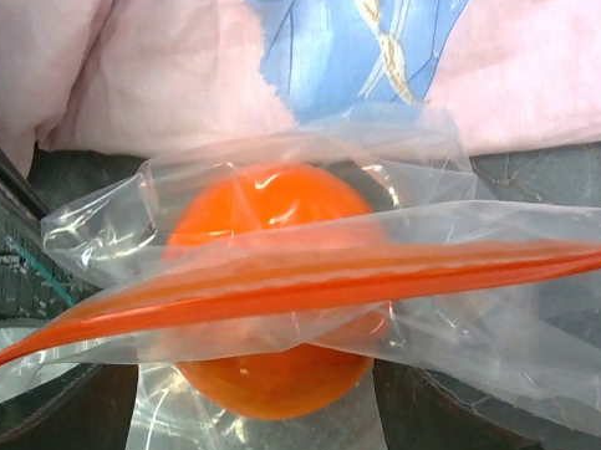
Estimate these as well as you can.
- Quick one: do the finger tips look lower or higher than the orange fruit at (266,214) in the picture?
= lower
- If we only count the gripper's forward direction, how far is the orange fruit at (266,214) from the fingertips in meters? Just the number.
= 0.024
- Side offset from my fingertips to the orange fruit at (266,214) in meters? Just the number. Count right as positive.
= 0.004
